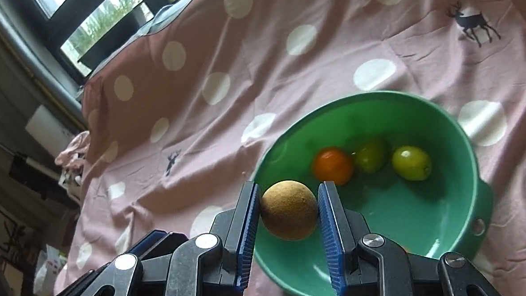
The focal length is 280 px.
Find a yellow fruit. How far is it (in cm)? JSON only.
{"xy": [289, 206], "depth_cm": 11.4}
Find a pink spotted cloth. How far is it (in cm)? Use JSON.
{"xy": [341, 13], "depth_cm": 49.7}
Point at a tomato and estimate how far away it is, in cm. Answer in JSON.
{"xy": [410, 162], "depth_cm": 25.1}
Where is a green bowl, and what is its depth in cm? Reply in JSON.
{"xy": [435, 216], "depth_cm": 22.5}
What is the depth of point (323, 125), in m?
0.302
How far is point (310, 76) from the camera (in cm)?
47.2
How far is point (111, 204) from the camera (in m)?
0.481
